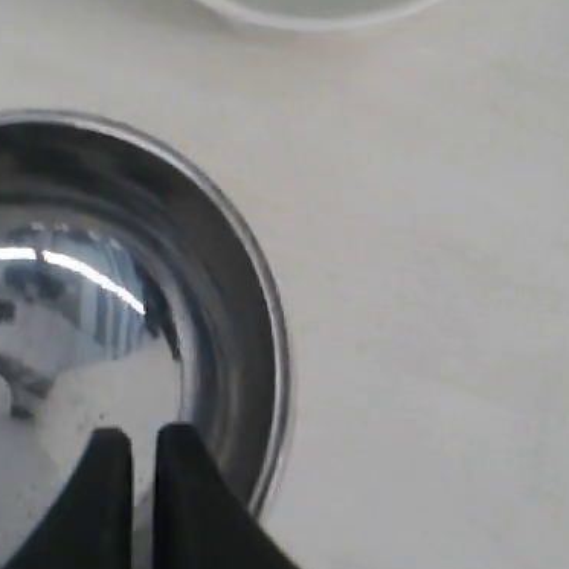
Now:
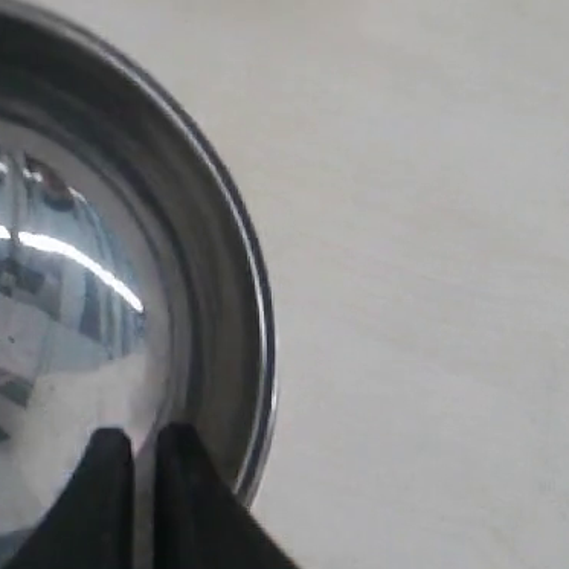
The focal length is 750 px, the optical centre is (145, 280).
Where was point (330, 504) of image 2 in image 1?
[335, 500]
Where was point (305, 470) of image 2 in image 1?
[312, 469]
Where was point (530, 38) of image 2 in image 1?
[520, 68]
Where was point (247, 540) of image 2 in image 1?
on the gripper
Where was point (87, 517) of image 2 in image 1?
on the gripper
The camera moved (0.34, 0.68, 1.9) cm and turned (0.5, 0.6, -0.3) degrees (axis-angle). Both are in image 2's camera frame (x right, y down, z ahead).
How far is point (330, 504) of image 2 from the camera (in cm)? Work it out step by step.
In image 1: (335, 500)
Lens distortion: small
Without the rotation = (335, 500) rotated by (-0.5, -0.6, 0.3) degrees = (326, 508)
Shift in x = 326 - 330 = -4 px, too small to triangulate
Depth: about 21.3 cm
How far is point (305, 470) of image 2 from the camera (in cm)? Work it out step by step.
In image 1: (312, 469)
Lens distortion: small
Without the rotation = (312, 469) rotated by (-0.5, -0.6, 0.3) degrees = (303, 476)
Shift in y = 476 - 470 = 6 px, too small to triangulate
Depth: about 21.5 cm
